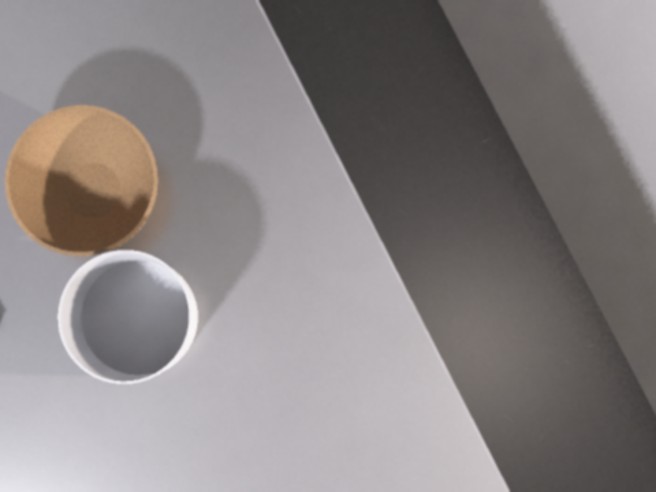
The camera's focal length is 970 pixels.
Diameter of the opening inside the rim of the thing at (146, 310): 8.4 cm
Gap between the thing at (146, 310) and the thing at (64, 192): 0.4 cm
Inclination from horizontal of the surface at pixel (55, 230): 57°
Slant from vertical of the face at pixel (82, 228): 43°
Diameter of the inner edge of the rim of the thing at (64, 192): 9.9 cm
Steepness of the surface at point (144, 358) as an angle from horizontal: 0°
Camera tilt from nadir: 7°
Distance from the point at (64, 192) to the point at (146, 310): 10.6 cm
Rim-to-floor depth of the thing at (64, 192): 5.0 cm
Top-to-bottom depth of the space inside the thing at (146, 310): 7.9 cm
